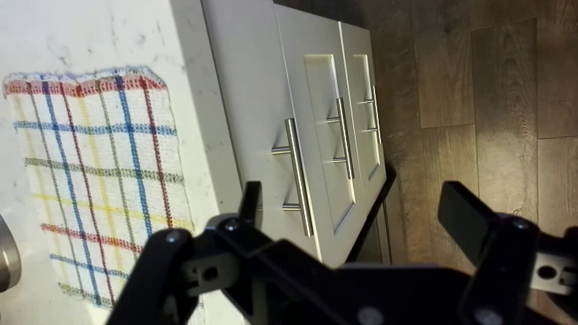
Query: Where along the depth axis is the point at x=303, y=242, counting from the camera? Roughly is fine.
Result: 0.48 m.
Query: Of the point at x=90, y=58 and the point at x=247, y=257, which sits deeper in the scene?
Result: The point at x=90, y=58.
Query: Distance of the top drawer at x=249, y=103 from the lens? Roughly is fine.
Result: 0.37 m.
